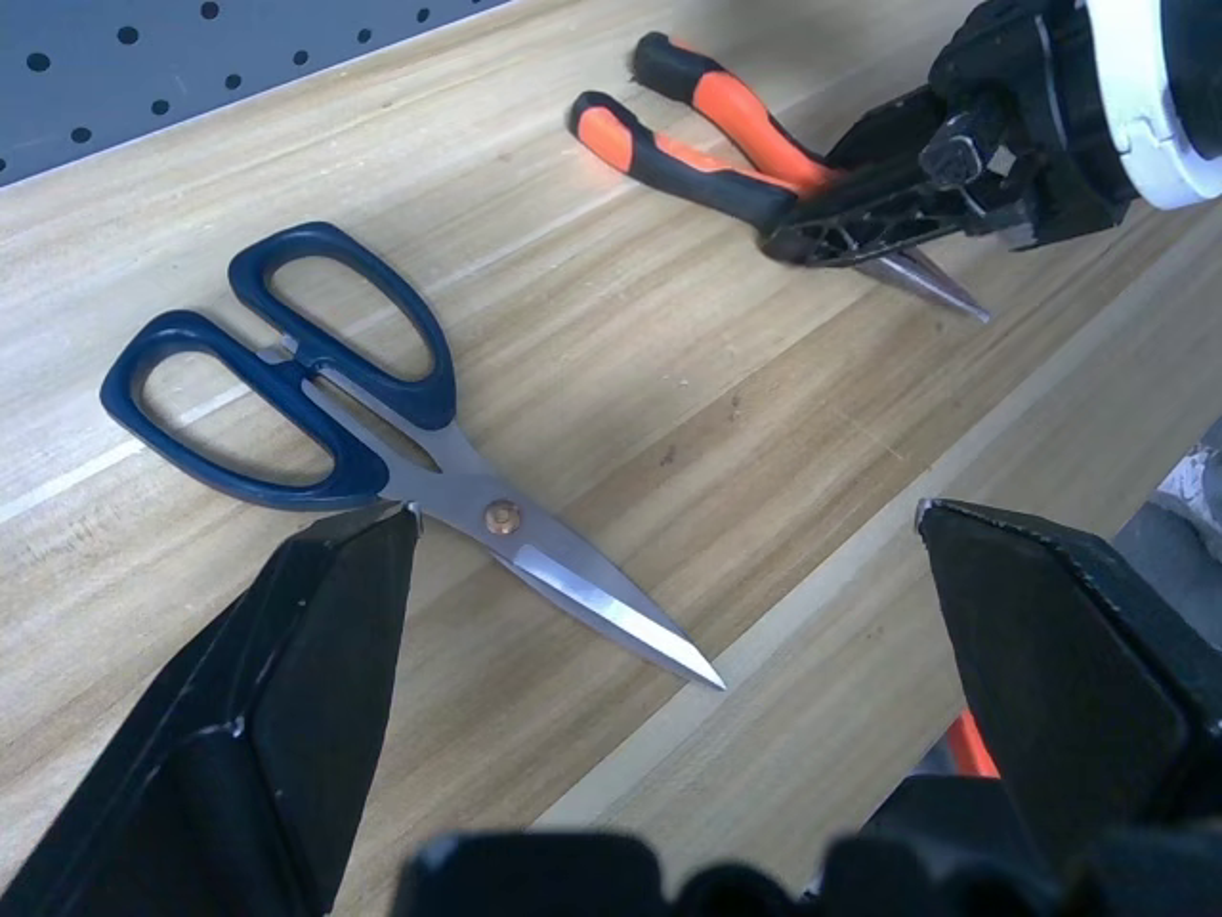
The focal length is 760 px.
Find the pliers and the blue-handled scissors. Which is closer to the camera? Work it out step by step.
Pliers: at (669, 67), depth ≈ 27.4 cm
Blue-handled scissors: at (464, 495), depth ≈ 19.8 cm
Comparison: 19.8 < 27.4
Answer: blue-handled scissors
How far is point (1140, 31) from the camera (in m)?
0.153
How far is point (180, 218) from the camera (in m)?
0.227
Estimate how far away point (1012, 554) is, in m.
0.084
